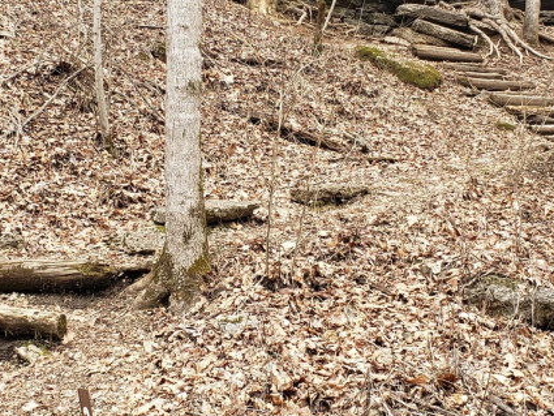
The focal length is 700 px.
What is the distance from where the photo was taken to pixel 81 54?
11168mm

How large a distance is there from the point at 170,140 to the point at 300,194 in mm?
3018

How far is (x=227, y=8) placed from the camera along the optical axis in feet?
51.8

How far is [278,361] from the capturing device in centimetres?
570

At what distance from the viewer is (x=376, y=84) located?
1455 centimetres

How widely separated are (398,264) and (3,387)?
3.81 metres

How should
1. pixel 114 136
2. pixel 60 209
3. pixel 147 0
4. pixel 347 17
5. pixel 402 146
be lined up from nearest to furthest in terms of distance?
pixel 60 209, pixel 114 136, pixel 402 146, pixel 147 0, pixel 347 17

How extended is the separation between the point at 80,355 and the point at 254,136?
223 inches

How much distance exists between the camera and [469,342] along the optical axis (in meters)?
5.93

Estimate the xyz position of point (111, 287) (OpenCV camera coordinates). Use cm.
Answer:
(-167, 78, 730)

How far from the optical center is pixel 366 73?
15.0 meters

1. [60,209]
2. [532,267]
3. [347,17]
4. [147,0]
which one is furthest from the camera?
[347,17]

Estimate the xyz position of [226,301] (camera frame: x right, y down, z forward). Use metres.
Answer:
(-0.46, 0.84, 6.56)

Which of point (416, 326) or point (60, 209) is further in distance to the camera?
point (60, 209)

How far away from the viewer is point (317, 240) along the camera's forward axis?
25.4ft

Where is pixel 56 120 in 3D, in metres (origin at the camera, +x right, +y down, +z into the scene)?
(-3.13, -1.27, 10.05)

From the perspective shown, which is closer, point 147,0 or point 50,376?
point 50,376

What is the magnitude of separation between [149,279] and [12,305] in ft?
4.20

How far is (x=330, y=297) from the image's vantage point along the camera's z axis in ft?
21.8

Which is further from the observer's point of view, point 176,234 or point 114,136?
point 114,136

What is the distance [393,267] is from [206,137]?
4.58 meters

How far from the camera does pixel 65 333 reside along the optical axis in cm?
657

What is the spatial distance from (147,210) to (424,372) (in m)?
4.47
